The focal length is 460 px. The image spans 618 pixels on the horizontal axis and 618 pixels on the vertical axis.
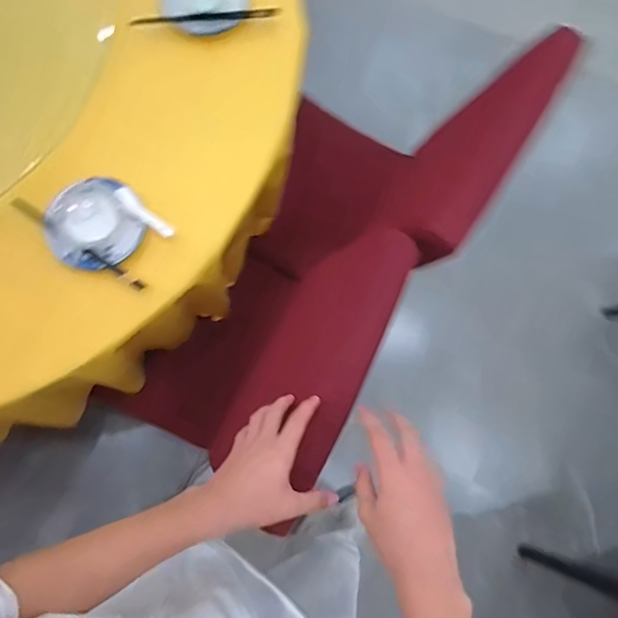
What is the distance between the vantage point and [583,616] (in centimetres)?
152.0

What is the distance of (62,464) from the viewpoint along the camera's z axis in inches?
56.80

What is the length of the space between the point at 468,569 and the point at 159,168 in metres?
1.605

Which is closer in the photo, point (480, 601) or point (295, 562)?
point (295, 562)

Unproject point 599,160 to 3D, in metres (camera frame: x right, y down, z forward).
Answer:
(1.327, -0.695, 2.290)

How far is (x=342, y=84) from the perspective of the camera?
2208mm

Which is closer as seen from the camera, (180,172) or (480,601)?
(180,172)

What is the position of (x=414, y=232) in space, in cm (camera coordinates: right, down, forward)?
(14.0, -10.6, 65.1)

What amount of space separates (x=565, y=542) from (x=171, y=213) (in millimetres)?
1660

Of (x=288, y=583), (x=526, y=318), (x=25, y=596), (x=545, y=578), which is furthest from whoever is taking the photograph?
(x=526, y=318)

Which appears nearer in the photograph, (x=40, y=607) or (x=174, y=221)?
(x=40, y=607)

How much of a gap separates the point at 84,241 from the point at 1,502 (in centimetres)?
113.1

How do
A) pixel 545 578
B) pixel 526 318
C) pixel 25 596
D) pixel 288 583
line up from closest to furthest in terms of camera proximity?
pixel 25 596
pixel 288 583
pixel 545 578
pixel 526 318

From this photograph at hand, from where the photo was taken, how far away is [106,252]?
741mm

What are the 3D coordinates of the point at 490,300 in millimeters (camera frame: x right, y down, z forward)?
(803, -46, 2197)

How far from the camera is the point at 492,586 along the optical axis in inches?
63.88

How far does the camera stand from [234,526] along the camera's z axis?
446 millimetres

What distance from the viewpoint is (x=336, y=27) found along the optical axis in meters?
2.070

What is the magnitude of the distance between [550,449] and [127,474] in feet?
5.328

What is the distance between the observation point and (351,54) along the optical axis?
2.150m

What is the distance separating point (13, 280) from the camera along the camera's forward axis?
0.905 meters

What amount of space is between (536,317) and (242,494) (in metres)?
1.911

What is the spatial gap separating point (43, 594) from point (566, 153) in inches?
104.66
